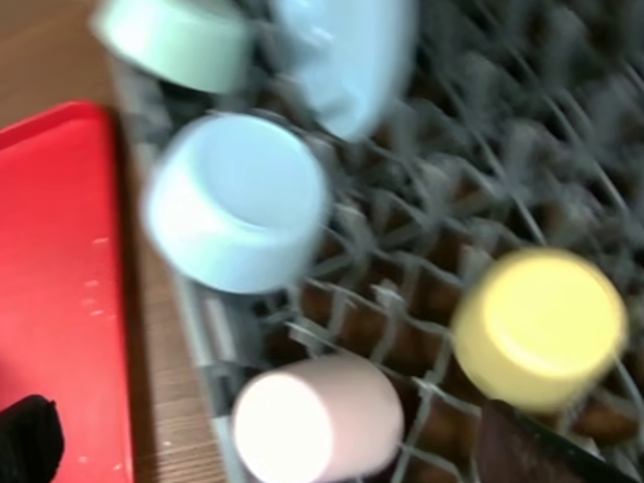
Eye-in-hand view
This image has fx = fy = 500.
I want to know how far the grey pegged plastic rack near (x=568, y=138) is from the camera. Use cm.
33.3 cm.

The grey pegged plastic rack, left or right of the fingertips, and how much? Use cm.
Right 20.3 cm.

